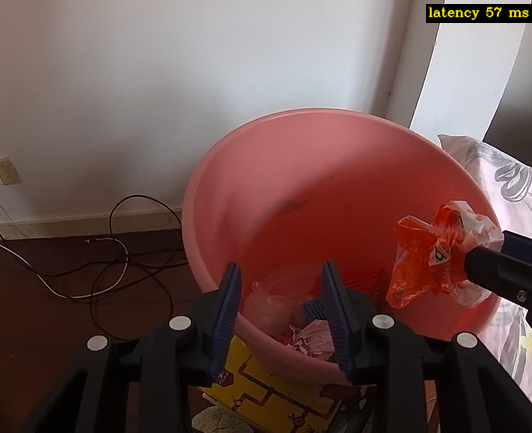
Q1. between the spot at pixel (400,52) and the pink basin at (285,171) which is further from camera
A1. spot at pixel (400,52)

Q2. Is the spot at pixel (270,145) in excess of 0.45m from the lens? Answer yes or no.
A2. no

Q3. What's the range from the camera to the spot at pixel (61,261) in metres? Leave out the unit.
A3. 0.685

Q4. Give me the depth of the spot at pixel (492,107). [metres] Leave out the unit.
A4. 0.488

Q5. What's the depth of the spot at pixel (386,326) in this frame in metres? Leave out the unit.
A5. 0.074

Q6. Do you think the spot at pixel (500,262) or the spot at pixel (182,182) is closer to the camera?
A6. spot at pixel (500,262)

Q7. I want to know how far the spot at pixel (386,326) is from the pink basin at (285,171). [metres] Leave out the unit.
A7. 0.212

